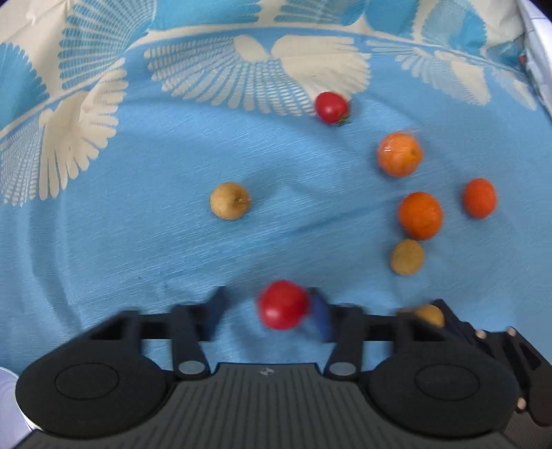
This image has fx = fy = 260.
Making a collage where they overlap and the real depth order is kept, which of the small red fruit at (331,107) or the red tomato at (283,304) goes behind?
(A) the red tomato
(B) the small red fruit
B
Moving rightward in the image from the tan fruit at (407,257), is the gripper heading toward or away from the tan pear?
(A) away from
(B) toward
A
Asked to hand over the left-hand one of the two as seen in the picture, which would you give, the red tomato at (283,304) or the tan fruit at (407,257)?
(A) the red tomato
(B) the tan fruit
A
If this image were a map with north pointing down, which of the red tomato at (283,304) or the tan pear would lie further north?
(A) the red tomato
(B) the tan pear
A
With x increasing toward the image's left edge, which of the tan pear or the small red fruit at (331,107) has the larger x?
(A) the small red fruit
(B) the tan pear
B
